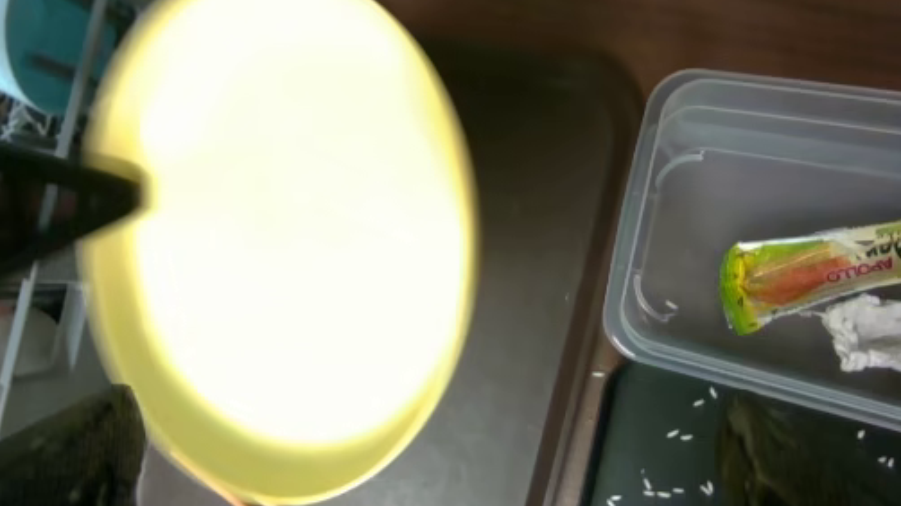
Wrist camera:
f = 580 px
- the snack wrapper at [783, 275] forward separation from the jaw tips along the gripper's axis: 19.8 cm
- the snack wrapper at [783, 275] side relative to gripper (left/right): right
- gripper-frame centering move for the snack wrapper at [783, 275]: right 19.0 cm / down 8.0 cm
